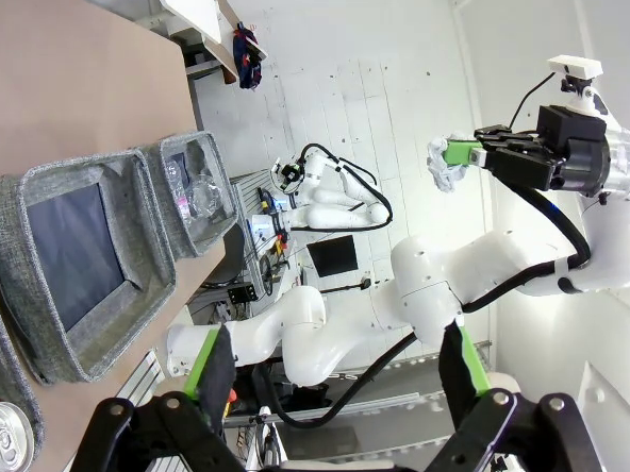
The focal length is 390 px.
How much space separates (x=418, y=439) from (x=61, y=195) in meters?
3.34

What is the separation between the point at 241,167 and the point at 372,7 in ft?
6.23

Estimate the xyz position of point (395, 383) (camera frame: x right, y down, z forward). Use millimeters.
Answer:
(822, 1509, 3713)

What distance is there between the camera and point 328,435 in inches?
128.19

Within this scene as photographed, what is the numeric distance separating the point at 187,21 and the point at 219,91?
8.080ft

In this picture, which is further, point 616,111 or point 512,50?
point 512,50

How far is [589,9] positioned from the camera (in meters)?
1.34

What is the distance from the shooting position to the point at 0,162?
0.32 m

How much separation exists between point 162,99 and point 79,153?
1.173ft

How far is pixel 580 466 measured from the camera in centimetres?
6.6

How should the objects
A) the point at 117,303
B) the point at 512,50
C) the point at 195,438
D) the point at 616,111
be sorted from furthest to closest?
1. the point at 512,50
2. the point at 616,111
3. the point at 117,303
4. the point at 195,438

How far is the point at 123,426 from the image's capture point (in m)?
0.09

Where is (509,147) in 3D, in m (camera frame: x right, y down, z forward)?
(0.188, -0.086, 0.337)

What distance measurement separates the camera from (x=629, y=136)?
311 millimetres

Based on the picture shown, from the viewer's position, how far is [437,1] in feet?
9.55

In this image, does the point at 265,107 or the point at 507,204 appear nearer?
the point at 507,204

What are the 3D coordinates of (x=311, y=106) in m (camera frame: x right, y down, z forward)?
(-0.032, -1.138, 3.281)

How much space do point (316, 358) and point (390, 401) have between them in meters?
3.02

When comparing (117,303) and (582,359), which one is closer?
(117,303)

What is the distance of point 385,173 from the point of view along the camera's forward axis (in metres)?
3.38

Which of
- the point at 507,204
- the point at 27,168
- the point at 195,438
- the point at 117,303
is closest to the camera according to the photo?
the point at 195,438

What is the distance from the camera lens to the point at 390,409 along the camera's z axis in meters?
3.37

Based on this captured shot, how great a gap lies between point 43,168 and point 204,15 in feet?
3.81
